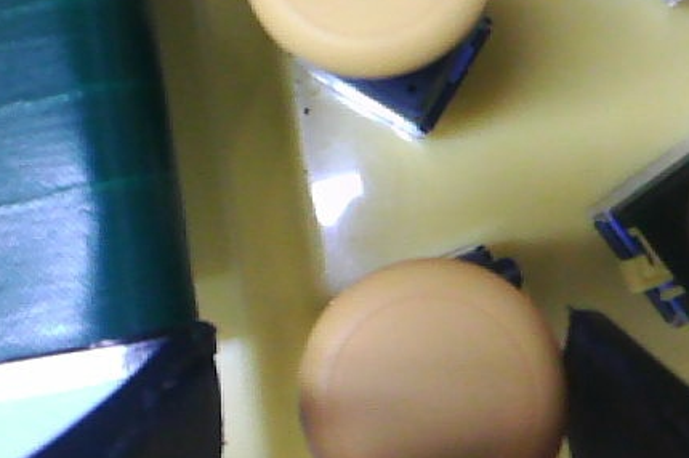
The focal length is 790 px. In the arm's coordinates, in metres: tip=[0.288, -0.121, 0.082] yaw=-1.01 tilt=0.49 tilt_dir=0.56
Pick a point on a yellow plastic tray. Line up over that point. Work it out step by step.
Yellow plastic tray: at (592, 77)
Where the gripper would land: (406, 379)
Offset right in the picture ~ 0.046 m
Offset up in the picture ~ 0.061 m
Picture right, in the arm's axes = (cos(yaw), sin(yaw)) = (cos(-1.01), sin(-1.01)) = (0.532, -0.847)
Picture up, in the arm's axes = (-sin(yaw), cos(yaw)) = (0.847, 0.532)
Move = offset right * picture right + offset up * picture up = 0.046 * (0.532, -0.847) + 0.061 * (0.847, 0.532) = (0.076, -0.007) m
New position = tip + move = (0.288, -0.121) + (0.076, -0.007) = (0.364, -0.128) m
Length of the move = sqrt(0.076**2 + (-0.007)**2) = 0.076 m
Lined up to begin with (within 0.02 m)? 0.076 >= 0.02, so no
